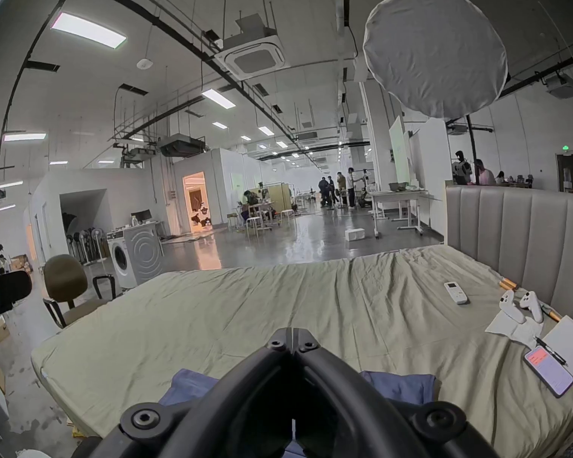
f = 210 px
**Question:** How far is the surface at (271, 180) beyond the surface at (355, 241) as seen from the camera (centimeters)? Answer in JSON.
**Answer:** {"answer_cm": 481}

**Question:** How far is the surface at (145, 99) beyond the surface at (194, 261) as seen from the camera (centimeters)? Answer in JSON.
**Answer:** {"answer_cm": 162}

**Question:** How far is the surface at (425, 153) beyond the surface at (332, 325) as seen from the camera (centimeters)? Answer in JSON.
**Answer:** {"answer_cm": 235}

